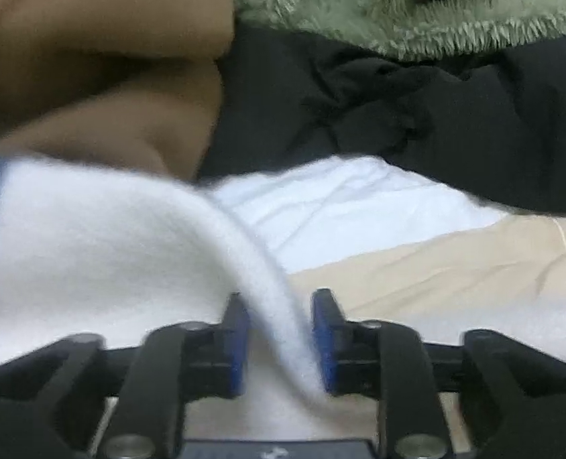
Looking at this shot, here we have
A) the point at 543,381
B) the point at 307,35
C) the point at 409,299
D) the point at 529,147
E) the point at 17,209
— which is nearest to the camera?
the point at 543,381

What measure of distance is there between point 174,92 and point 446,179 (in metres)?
0.150

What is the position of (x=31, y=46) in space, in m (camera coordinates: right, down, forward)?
(-0.128, -0.091, 0.218)

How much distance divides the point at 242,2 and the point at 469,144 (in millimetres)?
151

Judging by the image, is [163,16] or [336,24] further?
[336,24]

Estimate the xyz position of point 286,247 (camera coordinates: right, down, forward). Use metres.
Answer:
(0.002, 0.008, 0.220)

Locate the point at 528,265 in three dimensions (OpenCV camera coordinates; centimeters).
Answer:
(11.2, 1.8, 20.9)

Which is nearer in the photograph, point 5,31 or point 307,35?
point 5,31

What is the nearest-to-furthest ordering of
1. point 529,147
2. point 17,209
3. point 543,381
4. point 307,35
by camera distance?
point 543,381 < point 17,209 < point 529,147 < point 307,35

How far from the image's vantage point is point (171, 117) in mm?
242

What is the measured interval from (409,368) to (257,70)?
0.220 m

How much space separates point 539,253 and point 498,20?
14.5 cm

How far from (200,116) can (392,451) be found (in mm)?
222

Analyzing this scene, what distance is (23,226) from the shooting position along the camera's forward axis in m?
0.138

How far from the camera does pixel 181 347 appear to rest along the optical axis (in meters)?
0.087

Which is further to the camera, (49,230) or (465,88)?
(465,88)

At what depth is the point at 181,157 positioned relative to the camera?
245 millimetres

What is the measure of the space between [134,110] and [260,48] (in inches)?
3.23

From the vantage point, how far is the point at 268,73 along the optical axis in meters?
0.266

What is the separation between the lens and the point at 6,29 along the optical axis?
0.210 metres

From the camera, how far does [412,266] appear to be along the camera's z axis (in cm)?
21.1

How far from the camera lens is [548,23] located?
0.254 m

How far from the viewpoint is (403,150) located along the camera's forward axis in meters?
0.266
